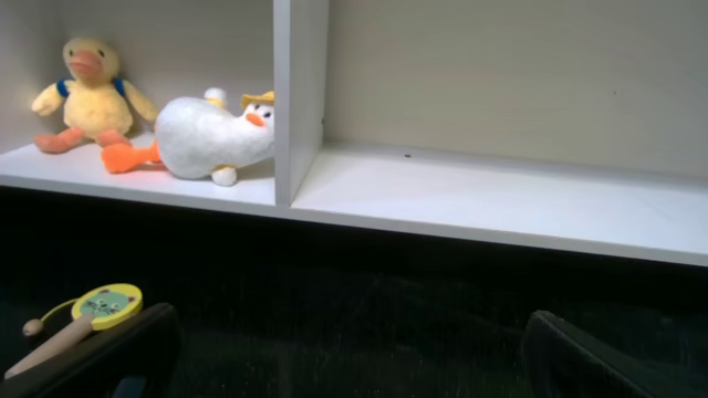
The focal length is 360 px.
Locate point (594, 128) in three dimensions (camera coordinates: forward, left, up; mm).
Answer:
(429, -289, 88)

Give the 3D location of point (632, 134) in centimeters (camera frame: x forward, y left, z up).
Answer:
(42.9, -33.4, 8.1)

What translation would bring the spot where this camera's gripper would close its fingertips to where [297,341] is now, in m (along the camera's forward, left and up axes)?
(0.207, 0.047, -0.087)

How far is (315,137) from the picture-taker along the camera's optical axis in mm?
403

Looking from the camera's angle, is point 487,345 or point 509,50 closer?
point 487,345

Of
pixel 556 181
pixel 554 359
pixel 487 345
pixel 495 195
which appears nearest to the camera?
pixel 554 359

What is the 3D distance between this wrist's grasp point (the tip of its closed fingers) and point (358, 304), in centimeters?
25.8

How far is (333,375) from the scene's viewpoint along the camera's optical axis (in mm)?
279

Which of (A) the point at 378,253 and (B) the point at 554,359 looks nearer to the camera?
(B) the point at 554,359

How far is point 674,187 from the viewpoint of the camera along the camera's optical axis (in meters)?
0.419

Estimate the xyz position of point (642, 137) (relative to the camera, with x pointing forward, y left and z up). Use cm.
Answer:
(42.9, -34.6, 7.8)

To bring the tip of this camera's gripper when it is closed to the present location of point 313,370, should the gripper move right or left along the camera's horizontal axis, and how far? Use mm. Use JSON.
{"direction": "left", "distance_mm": 30}

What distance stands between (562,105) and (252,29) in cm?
36.5

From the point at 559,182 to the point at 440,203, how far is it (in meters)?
0.166

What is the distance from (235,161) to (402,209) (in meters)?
0.158

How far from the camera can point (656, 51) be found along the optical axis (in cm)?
39.0

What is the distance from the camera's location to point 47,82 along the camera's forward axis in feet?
1.322

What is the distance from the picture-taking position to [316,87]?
1.242 feet

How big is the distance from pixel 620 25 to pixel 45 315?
2.042 feet

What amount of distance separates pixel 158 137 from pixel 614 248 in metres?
0.410

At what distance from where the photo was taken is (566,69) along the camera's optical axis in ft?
1.328

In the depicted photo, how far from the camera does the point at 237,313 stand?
1.077 ft

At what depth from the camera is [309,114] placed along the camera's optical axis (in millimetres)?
355

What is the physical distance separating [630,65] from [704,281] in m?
0.255

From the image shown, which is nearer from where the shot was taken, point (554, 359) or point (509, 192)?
point (554, 359)

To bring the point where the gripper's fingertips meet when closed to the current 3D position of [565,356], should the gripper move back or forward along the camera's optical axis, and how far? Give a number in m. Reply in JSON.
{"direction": "back", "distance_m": 0.021}

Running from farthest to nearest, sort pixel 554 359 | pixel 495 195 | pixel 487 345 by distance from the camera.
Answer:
pixel 495 195, pixel 487 345, pixel 554 359
